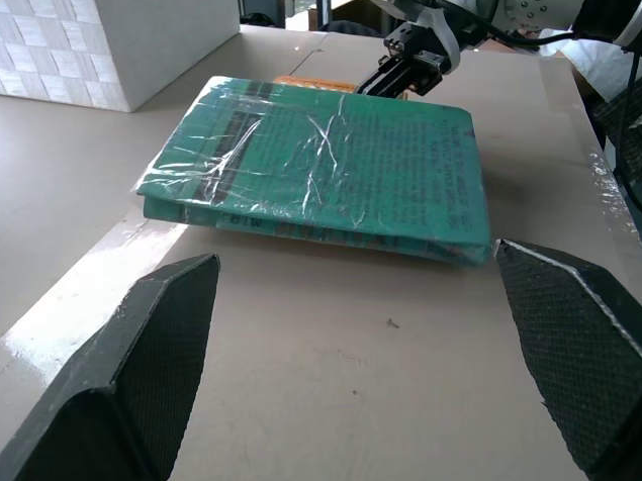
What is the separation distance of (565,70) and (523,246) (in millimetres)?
630

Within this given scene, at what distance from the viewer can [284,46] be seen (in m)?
0.63

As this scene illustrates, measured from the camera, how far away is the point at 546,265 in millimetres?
79

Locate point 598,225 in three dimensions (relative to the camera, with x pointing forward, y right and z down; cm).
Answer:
(31.7, 22.3, -1.2)

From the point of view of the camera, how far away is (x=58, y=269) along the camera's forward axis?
0.883ft

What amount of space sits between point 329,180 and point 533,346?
20.4cm

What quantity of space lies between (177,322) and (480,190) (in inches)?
9.80

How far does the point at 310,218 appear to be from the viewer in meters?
0.25

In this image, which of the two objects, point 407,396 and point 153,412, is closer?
point 153,412

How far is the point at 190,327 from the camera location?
0.08 meters

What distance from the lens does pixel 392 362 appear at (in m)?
0.22

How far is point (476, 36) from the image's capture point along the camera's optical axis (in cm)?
36.1

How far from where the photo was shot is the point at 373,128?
12.37 inches

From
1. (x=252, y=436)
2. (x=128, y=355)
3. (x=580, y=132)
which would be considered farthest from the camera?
(x=580, y=132)

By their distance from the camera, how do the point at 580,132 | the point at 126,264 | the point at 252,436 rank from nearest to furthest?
the point at 252,436 → the point at 126,264 → the point at 580,132

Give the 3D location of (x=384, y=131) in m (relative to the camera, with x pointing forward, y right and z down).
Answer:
(0.313, 0.050, -0.085)

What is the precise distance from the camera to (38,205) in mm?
320

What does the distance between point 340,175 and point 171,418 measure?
22.5 cm

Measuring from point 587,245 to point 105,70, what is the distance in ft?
1.58

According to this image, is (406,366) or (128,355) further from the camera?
(406,366)

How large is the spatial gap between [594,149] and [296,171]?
1.078 ft

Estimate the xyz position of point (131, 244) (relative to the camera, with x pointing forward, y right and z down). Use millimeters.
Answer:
(288, -137, 3)
